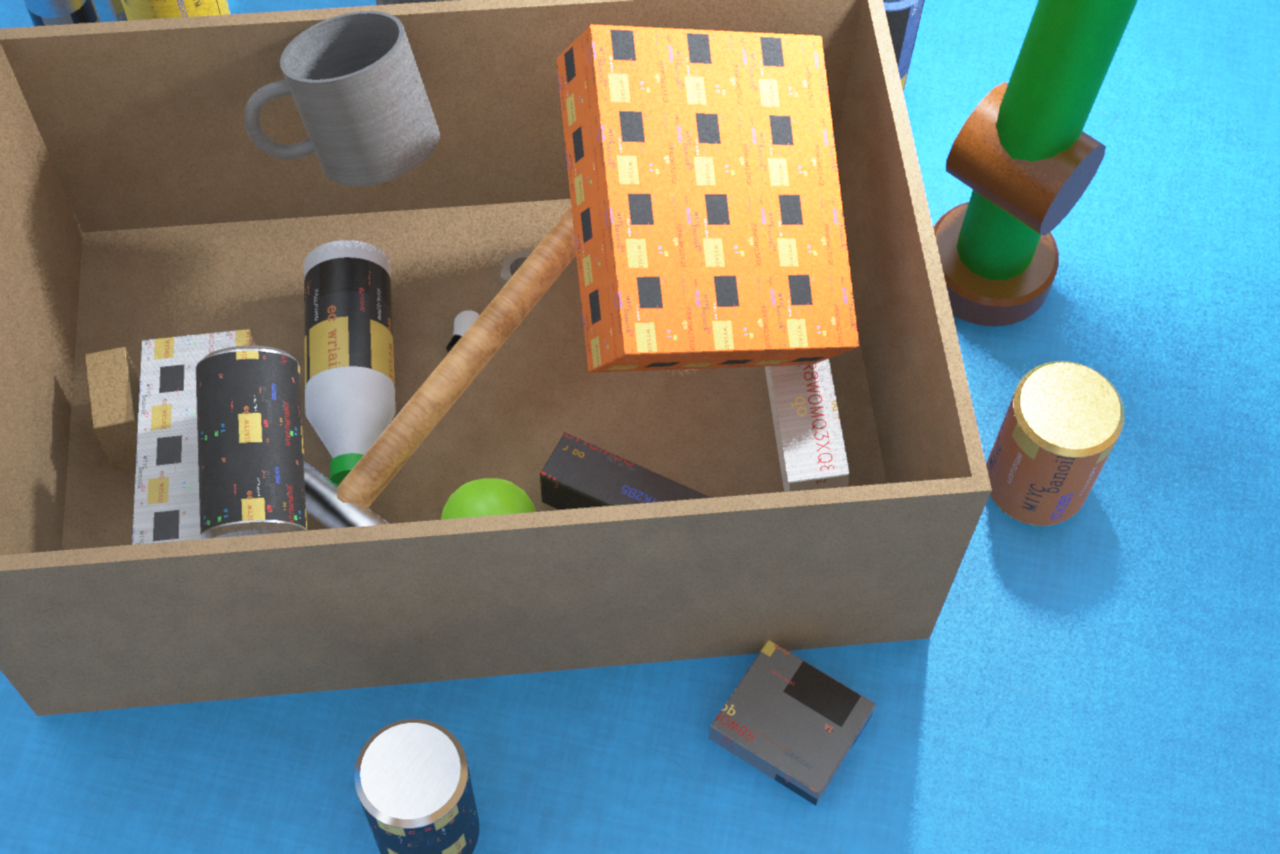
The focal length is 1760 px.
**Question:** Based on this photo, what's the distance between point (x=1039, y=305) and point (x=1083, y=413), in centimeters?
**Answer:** roughly 18.1 centimetres

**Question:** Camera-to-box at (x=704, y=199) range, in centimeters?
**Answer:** Approximately 110.5 centimetres.

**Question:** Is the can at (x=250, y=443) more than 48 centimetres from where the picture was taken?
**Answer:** yes

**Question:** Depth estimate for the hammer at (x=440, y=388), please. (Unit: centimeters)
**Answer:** That's 120.1 centimetres.

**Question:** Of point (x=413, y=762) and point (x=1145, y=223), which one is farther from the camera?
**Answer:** Point (x=1145, y=223) lies farther out.

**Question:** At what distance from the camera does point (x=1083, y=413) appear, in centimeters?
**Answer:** Estimated at 116.6 centimetres.

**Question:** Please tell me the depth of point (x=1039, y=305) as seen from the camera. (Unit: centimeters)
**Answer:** It's 132.7 centimetres away.

